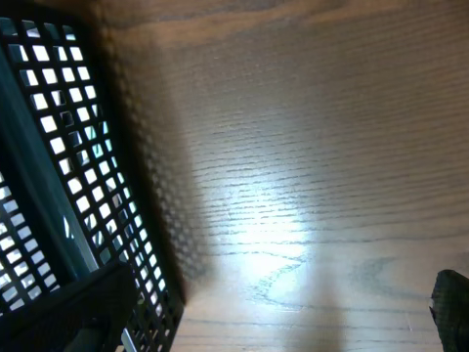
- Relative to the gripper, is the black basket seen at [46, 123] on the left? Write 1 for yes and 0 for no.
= 1
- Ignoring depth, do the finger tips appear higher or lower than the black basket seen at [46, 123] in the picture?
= lower
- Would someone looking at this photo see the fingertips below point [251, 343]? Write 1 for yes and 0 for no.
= 0
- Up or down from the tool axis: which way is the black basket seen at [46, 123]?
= up
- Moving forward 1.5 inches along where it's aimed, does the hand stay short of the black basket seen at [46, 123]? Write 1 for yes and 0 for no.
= 1
